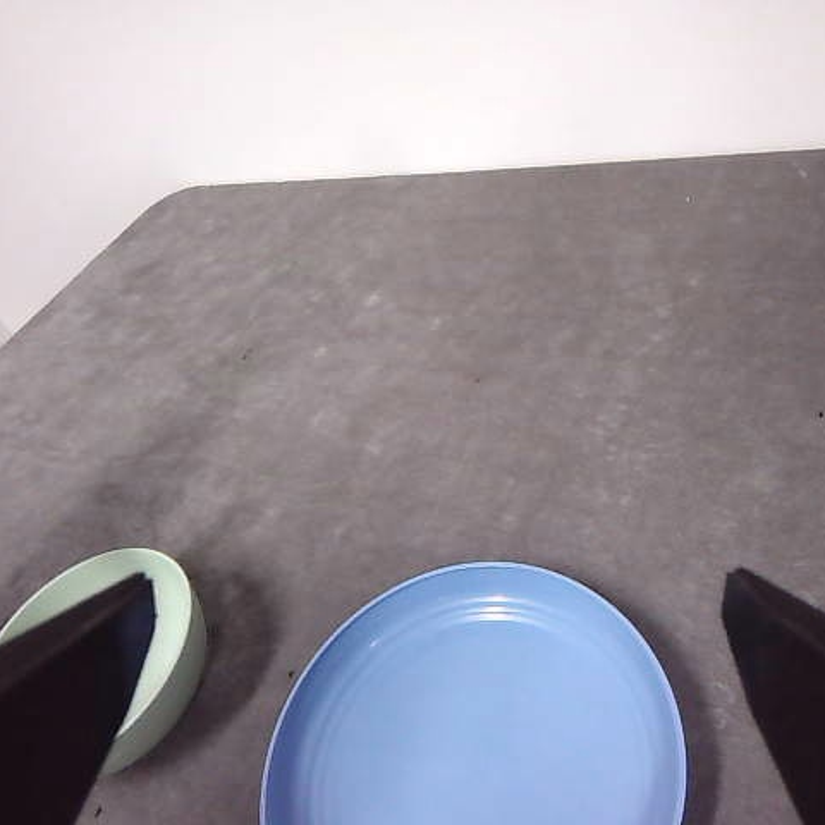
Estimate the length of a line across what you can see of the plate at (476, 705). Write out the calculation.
True span ≈ 18.9 cm
Edges: (291, 693), (672, 693)
Span in pixels = 672 − 291 = 381 px
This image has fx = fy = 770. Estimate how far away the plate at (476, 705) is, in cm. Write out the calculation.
Distance from the camera = focal length × true span / span in pixels = 770 × 18.9 / 381 = 38.2 cm
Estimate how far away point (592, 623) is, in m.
0.393
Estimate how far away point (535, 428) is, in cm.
52.0
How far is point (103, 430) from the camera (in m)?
0.671
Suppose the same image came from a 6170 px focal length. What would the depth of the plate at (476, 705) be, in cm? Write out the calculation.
Distance from the camera = focal length × true span / span in pixels = 6170 × 18.9 / 381 = 306.1 cm
